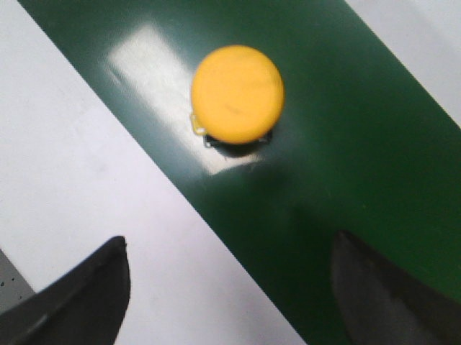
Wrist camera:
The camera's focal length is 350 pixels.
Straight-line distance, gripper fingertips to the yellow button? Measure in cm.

6

